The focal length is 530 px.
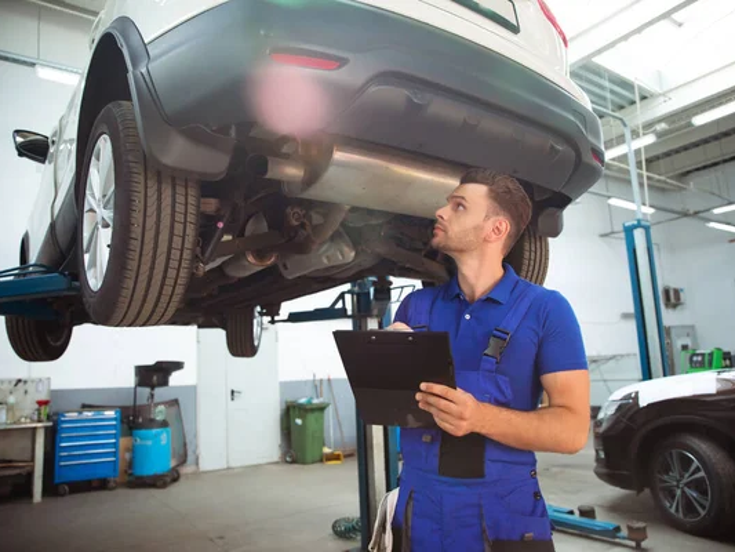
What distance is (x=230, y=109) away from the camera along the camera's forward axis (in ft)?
3.79

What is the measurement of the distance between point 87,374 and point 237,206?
5.11m

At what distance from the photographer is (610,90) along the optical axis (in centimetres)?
871

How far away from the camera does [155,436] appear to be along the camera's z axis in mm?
5410

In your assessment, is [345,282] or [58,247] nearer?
[58,247]

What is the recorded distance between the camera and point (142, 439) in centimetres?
538

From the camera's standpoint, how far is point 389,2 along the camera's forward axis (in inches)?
46.5

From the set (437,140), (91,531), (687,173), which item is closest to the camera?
(437,140)

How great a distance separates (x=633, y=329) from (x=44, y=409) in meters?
11.1

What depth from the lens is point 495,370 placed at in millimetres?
1091

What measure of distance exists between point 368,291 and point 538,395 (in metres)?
2.15

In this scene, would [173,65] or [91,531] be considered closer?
[173,65]

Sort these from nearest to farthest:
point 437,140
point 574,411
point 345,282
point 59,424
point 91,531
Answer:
point 574,411 < point 437,140 < point 345,282 < point 91,531 < point 59,424

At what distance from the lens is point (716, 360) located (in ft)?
26.0

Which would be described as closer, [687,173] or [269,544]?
[269,544]

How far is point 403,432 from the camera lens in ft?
3.90

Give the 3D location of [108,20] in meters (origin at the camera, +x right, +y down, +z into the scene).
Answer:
(-0.80, -0.79, 1.66)

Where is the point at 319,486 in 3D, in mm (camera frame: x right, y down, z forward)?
(-467, 2039, 5192)

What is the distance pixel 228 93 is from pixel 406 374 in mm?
684

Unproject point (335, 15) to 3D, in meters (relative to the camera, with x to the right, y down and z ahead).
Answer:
(-0.06, -0.53, 1.10)

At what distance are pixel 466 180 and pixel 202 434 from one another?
5.93m

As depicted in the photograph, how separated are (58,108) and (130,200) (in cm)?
602

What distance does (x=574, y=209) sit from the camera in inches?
440
